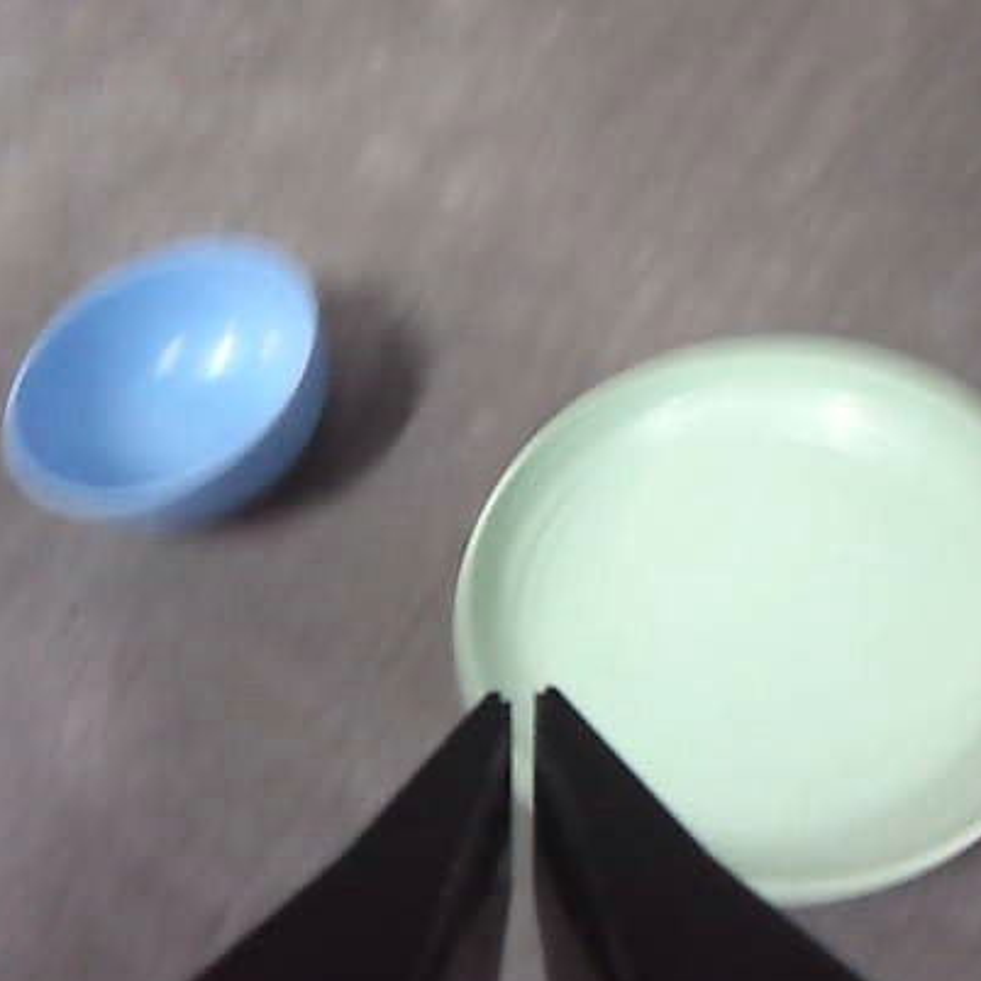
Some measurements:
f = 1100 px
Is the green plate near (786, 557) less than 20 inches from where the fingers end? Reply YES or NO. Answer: YES
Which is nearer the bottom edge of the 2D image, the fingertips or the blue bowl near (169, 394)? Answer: the fingertips
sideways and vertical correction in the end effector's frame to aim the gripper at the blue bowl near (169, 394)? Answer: left: 16.0 centimetres and down: 8.2 centimetres
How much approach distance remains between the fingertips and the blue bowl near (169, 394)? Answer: 38.0 centimetres
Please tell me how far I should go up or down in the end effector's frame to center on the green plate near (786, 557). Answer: down: 9.8 centimetres
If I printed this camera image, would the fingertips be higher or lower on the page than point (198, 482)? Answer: lower
